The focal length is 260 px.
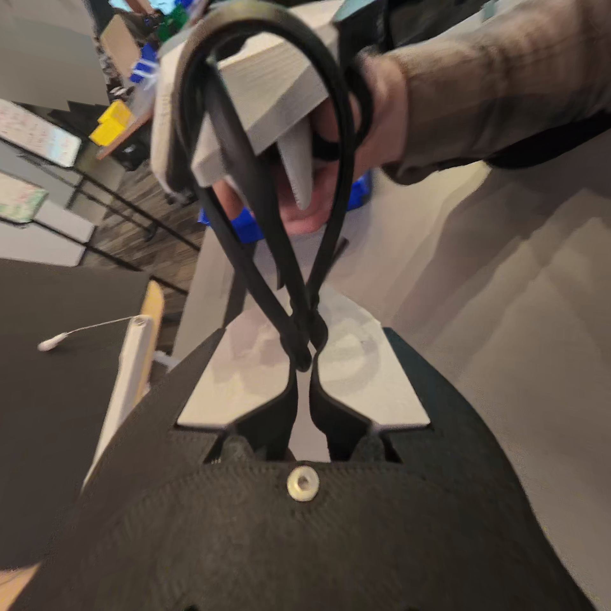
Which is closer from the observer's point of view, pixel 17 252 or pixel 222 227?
pixel 222 227

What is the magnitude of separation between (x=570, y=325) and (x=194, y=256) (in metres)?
2.273

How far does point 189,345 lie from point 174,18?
330.5 cm

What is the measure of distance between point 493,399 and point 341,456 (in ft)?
0.545

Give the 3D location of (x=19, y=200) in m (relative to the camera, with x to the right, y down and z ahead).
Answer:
(-1.132, -0.417, 1.015)

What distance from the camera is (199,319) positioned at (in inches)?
21.15

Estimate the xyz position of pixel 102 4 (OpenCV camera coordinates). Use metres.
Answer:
(-1.315, -1.949, 1.662)

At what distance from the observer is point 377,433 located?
0.062m

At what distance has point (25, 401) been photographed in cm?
24.9

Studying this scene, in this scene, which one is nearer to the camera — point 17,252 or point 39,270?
point 39,270

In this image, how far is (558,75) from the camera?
0.696 feet

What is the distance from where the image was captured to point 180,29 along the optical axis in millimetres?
2308

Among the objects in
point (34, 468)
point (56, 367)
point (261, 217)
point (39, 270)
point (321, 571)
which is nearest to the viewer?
point (321, 571)

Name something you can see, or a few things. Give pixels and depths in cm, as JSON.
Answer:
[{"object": "grey table", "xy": [495, 297], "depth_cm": 27.4}]

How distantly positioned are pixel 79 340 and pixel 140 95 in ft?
8.696

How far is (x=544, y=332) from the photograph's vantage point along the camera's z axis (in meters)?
0.243

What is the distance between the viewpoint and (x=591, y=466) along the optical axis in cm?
19.9

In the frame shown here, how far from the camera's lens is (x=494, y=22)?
21.2 cm
